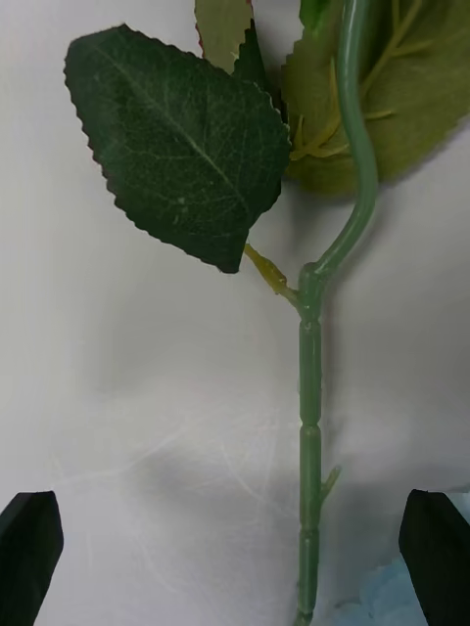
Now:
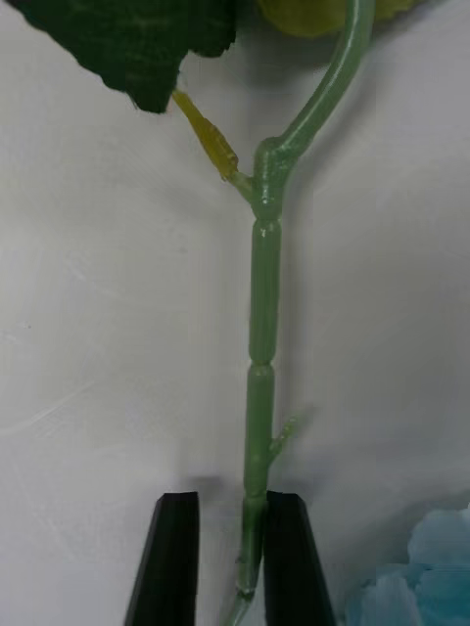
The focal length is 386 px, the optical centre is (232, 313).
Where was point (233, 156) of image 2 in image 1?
[283, 279]
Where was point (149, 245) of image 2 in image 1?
[221, 332]
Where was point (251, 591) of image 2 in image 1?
[309, 612]
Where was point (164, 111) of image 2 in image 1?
[238, 270]
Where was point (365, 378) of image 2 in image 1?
[397, 432]
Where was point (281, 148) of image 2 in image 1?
[317, 271]
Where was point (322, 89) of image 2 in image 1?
[345, 233]
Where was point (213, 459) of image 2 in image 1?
[275, 498]
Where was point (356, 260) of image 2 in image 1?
[383, 340]
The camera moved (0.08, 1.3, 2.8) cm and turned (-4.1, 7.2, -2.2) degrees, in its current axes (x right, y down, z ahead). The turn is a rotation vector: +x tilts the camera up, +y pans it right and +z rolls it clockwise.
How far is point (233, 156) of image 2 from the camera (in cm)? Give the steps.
Same point in image 1: (283, 279)
Lens distortion: small
With the camera's turn undone = (283, 279) rotated by (4.1, -7.2, 2.2) degrees = (236, 252)
Parallax in y = 252 - 156 = 96 px
Pixels from centre = 252 - 313 = -61 px
Depth = (focal length * move down - pixels from centre * move ahead) / parallax = (386 * 1.3 - (-61) * 2.8) / 96 = (501.8 - (-170.8)) / 96 = 672.6 / 96 = 7.0 cm
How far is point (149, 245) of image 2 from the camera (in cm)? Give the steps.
Same point in image 1: (221, 332)
Lens distortion: small
With the camera's turn undone = (221, 332) rotated by (4.1, -7.2, 2.2) degrees = (172, 303)
Parallax in y = 303 - 245 = 58 px
Pixels from centre = 303 - 313 = -10 px
Depth = (focal length * move down - pixels from centre * move ahead) / parallax = (386 * 1.3 - (-10) * 2.8) / 58 = (501.8 - (-28)) / 58 = 529.8 / 58 = 9.1 cm
